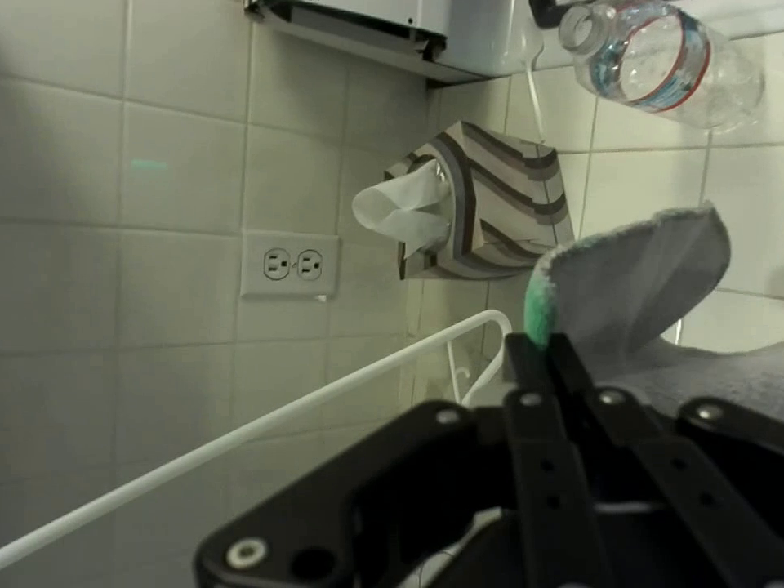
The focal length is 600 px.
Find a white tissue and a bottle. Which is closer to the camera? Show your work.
White tissue: at (387, 202), depth: about 47.7 cm
Bottle: at (656, 62), depth: about 36.6 cm
Depths: 36.6 < 47.7
Answer: bottle
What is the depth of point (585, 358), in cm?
18.1
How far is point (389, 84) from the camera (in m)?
0.702
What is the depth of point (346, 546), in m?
0.088
